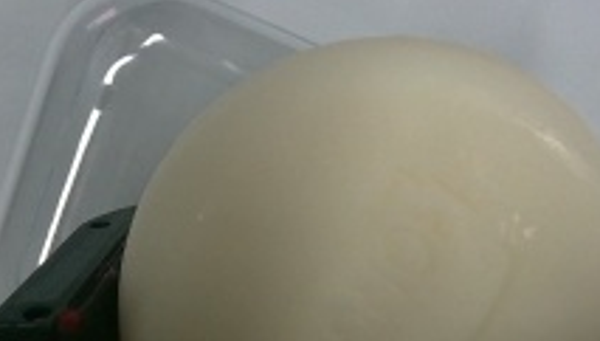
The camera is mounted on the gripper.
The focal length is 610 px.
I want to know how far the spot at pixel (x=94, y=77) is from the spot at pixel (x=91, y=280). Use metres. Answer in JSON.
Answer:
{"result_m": 0.084}
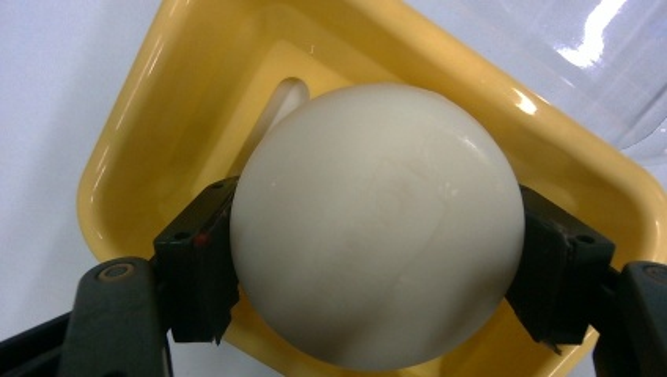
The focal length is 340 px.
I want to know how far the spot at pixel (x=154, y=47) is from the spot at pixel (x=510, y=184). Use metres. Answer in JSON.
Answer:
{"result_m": 0.084}
